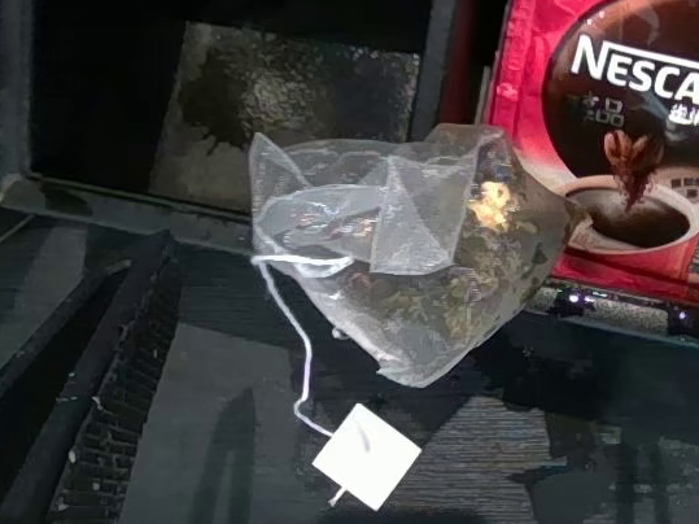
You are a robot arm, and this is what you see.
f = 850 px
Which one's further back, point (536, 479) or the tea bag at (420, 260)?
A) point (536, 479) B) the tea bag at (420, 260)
A)
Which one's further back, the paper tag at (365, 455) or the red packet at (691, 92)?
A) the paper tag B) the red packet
A)
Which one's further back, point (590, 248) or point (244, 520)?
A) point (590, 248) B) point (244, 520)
B)
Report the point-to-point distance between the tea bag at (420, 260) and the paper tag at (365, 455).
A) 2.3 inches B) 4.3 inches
B)
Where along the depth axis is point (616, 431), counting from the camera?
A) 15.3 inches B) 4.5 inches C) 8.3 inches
C)
